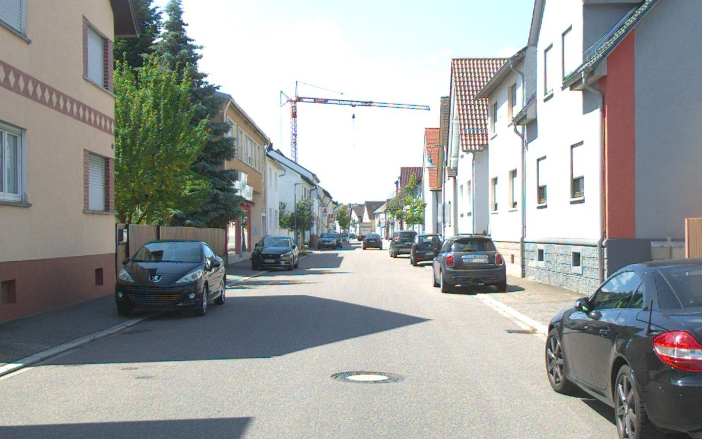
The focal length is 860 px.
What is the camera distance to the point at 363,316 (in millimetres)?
15915

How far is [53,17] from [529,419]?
44.1 ft

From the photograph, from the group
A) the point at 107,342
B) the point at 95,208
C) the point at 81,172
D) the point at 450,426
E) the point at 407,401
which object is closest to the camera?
the point at 450,426

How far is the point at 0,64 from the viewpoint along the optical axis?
14316mm

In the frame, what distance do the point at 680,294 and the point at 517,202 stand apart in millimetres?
23574

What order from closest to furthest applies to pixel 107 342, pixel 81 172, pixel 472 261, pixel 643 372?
pixel 643 372 → pixel 107 342 → pixel 81 172 → pixel 472 261

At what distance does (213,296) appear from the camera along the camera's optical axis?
1784 centimetres

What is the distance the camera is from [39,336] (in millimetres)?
13014

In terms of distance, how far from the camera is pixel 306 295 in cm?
2132

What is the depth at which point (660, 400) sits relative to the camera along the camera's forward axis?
5.58 metres

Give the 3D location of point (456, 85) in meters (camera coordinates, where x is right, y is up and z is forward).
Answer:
(5.15, 6.24, 42.13)

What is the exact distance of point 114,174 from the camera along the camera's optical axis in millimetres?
26005

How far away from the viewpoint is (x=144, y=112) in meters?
26.0

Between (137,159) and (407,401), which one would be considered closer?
(407,401)

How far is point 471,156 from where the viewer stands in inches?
1607

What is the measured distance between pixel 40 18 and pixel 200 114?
18329mm

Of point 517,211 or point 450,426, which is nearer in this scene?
point 450,426

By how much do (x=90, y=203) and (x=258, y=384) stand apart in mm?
12551

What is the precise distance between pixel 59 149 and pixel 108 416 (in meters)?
11.1

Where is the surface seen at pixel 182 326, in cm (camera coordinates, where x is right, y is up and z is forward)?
(-293, -177, 1502)

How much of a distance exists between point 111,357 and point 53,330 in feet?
9.42

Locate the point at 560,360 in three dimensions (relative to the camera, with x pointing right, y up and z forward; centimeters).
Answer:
(207, -132, 843)

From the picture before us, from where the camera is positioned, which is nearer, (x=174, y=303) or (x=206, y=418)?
(x=206, y=418)
